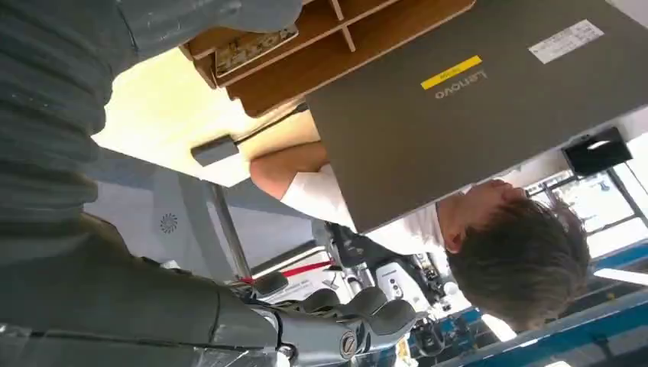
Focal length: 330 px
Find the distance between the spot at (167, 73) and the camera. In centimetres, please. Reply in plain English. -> The depth of the spot at (167, 73) is 37.8 centimetres.
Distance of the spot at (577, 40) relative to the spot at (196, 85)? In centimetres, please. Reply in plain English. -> The 3D distance between the spot at (196, 85) and the spot at (577, 40) comes to 44.4 centimetres.
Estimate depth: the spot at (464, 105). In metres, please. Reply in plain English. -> The spot at (464, 105) appears at a camera distance of 0.378 metres.
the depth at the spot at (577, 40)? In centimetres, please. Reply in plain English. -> From where the picture was taken, the spot at (577, 40) is about 35.9 centimetres away.
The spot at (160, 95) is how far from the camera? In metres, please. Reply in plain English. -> The range from the camera to the spot at (160, 95) is 0.405 metres.
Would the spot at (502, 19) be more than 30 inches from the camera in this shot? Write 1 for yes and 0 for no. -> 0
